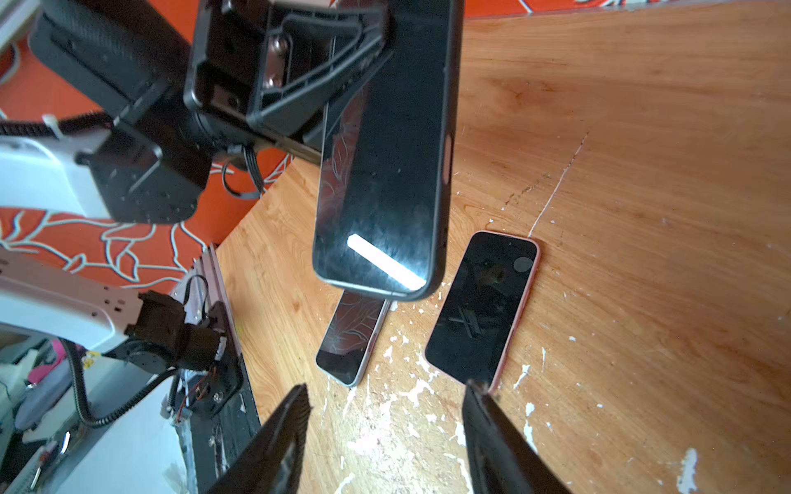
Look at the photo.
from the fingertips to the bare phone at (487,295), what's the x, y, z offset in cm? axes are x right, y up, z backward.
(10.3, -0.3, -18.5)
